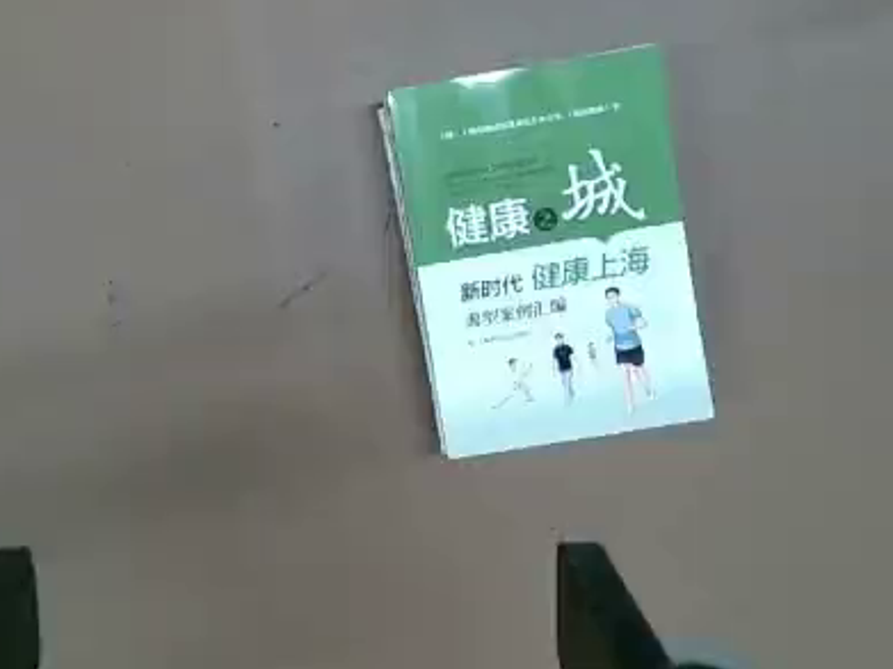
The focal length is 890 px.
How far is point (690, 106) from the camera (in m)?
0.599
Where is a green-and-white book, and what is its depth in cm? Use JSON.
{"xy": [553, 247], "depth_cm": 56.1}
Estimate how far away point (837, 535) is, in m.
0.613
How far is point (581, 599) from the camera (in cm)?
12.1
